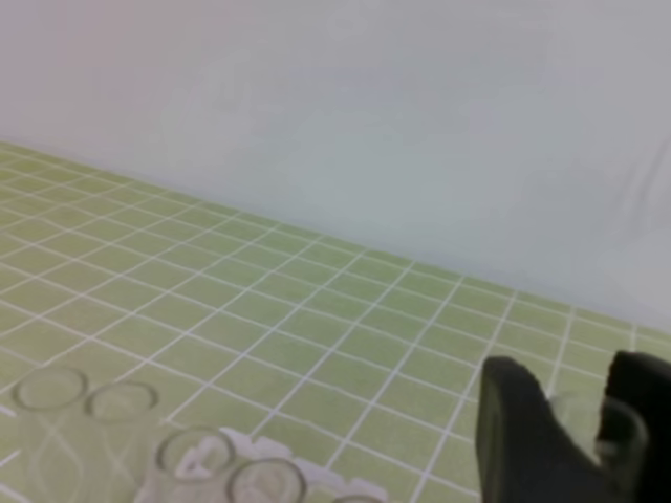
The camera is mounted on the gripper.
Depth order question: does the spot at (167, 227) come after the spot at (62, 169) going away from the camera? no
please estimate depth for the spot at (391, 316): Seen from the camera, the spot at (391, 316) lies at a depth of 521 mm.
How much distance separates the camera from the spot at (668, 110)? The camera's distance to the spot at (668, 110) comes out to 477 mm.
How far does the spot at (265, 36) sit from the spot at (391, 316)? The spot at (265, 36) lies at a distance from the spot at (391, 316) of about 288 mm.
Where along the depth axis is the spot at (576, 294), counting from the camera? In camera coordinates, the spot at (576, 294) has a depth of 570 mm.
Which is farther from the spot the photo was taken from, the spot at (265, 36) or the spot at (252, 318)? Given the spot at (265, 36) and the spot at (252, 318), the farther one from the lens is the spot at (265, 36).
